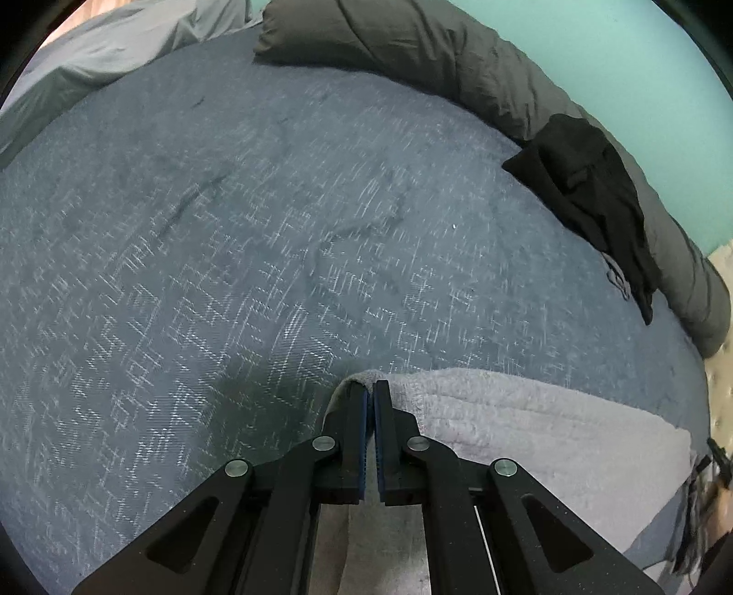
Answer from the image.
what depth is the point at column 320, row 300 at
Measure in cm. 16.9
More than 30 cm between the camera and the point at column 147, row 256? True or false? False
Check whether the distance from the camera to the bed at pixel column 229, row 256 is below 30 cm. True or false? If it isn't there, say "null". True
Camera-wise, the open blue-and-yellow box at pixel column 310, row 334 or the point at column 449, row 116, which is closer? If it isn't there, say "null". null
